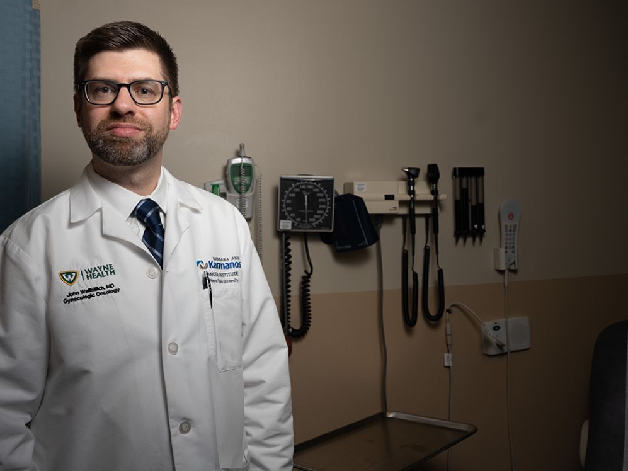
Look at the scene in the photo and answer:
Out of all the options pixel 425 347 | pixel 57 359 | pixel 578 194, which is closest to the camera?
pixel 57 359

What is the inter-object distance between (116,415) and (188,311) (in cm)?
25

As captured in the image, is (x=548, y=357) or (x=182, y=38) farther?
(x=548, y=357)

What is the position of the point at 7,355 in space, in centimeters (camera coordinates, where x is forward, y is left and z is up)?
(116, 58, -23)

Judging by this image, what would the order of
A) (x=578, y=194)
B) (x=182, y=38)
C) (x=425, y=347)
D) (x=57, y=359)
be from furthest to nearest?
(x=578, y=194) > (x=425, y=347) > (x=182, y=38) > (x=57, y=359)

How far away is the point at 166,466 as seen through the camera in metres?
1.25

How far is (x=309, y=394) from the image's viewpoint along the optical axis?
82.4 inches

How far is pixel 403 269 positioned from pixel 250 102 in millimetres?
837

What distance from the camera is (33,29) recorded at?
1.59m

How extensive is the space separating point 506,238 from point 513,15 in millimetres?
951

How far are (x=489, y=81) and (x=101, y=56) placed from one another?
1.75 meters

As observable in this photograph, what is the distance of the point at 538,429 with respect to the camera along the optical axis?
2724 mm

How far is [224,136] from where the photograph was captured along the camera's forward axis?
196 centimetres

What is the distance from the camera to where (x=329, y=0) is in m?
2.16

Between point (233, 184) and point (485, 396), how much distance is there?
1.40m

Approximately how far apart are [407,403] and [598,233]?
1.28 metres

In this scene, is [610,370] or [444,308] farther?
[444,308]

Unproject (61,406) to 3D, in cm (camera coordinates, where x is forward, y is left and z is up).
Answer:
(121, 50, -34)

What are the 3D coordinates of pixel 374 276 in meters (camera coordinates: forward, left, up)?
(2.27, -0.22, -0.15)

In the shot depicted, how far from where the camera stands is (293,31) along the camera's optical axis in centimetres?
209

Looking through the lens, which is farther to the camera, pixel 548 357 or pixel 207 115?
pixel 548 357

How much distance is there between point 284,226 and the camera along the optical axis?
78.4 inches

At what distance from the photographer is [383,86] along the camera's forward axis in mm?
2292
